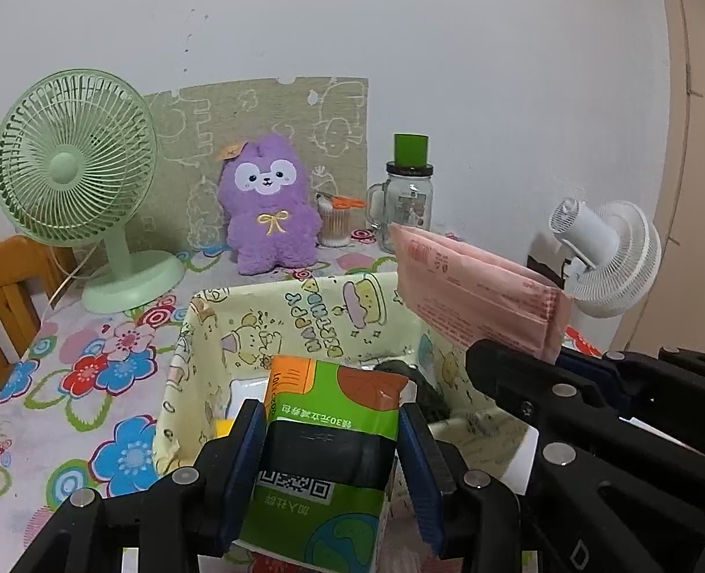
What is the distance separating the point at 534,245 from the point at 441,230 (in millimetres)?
330

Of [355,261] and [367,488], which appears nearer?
[367,488]

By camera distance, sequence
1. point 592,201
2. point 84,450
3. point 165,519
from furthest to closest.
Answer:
1. point 592,201
2. point 84,450
3. point 165,519

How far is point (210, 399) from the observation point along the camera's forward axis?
0.22m

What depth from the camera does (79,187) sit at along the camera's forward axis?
0.29 metres

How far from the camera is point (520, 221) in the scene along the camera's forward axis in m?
0.78

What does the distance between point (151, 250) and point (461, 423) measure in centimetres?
55.6

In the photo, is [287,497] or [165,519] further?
[287,497]

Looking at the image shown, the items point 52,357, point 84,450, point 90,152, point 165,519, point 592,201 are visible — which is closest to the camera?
point 165,519

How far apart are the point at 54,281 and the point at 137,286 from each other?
0.795 ft

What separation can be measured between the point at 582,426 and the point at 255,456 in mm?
88

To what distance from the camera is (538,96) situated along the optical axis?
25.04 inches

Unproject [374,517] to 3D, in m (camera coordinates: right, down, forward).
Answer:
(0.007, 0.065, 0.085)

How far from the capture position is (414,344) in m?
0.31

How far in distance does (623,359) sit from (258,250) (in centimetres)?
45.3

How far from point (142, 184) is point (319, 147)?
0.32 metres

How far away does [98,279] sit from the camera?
17.53 inches

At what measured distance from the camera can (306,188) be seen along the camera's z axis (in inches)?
20.59

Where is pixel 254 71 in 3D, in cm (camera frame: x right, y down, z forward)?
(-15.1, -35.3, 48.7)

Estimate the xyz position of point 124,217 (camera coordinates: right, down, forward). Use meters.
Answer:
(-0.272, -0.089, 0.361)

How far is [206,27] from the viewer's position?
1.388ft

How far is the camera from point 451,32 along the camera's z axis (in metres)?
0.53

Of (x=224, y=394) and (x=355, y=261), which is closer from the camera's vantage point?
(x=224, y=394)
